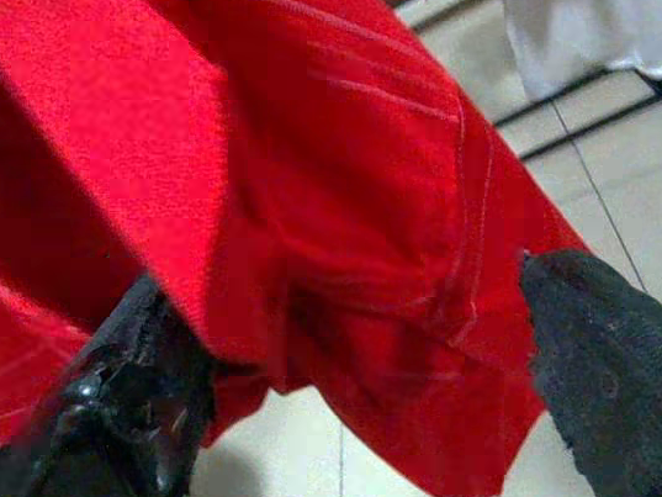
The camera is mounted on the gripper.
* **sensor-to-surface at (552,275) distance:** 85 mm
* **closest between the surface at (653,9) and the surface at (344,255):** The surface at (344,255)
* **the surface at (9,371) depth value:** 96 mm
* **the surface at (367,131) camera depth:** 104 mm
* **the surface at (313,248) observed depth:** 107 mm
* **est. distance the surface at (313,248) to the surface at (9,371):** 63 mm
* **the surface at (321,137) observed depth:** 103 mm
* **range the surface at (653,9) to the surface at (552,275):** 1049 mm
